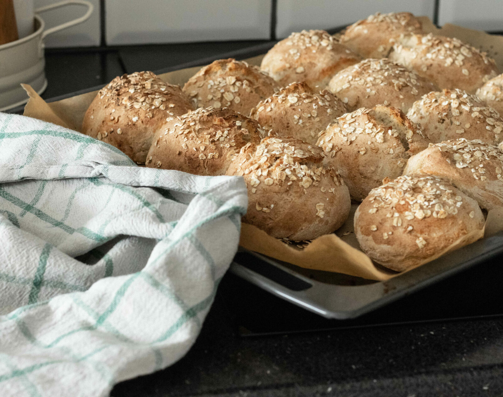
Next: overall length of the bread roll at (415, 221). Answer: About 8.6 centimetres.
